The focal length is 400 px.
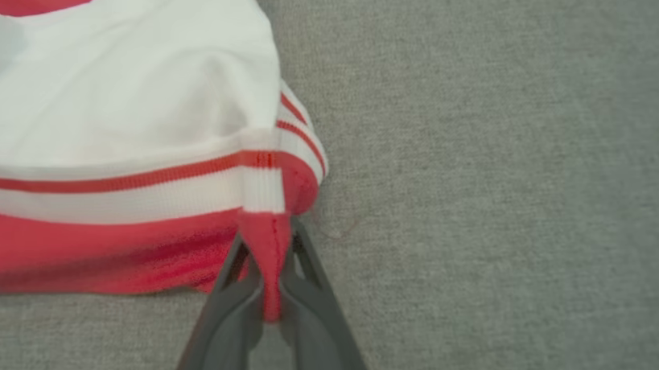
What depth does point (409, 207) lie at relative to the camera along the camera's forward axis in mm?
130

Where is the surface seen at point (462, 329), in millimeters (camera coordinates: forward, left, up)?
(114, -35, -39)

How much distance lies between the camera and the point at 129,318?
110 millimetres

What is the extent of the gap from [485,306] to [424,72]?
86 mm

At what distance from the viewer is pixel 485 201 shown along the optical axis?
0.132 m

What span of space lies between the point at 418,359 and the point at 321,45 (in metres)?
0.120

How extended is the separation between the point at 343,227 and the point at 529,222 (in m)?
0.055

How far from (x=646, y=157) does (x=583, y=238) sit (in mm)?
39

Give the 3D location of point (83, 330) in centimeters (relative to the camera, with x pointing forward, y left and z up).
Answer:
(10.8, 7.4, -4.4)

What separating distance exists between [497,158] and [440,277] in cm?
4.7

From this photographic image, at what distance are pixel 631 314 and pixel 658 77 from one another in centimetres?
9.2

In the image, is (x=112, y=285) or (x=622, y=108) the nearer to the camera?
(x=112, y=285)

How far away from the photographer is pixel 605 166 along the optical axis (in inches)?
5.54

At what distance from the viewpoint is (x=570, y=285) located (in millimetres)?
121

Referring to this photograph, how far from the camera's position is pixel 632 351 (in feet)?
0.375

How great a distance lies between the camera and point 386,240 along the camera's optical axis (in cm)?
12.5

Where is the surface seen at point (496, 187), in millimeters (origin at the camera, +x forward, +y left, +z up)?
(135, -51, -1)

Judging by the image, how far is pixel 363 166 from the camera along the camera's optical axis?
136mm

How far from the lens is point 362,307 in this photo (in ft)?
0.377

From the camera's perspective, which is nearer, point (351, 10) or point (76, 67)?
point (76, 67)
